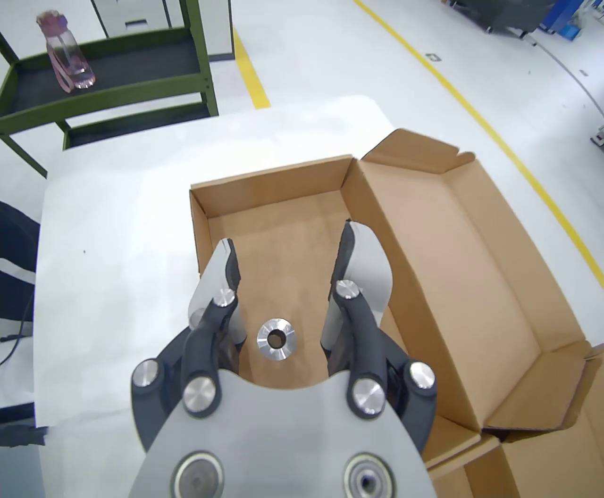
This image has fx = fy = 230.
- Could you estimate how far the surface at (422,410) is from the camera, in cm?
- Roughly 6.1 cm
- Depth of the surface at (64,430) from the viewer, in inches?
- Roughly 8.5 in
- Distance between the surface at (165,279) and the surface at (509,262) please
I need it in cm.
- Roughly 49.2 cm
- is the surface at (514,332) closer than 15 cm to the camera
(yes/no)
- No
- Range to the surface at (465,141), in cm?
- Roughly 145.1 cm
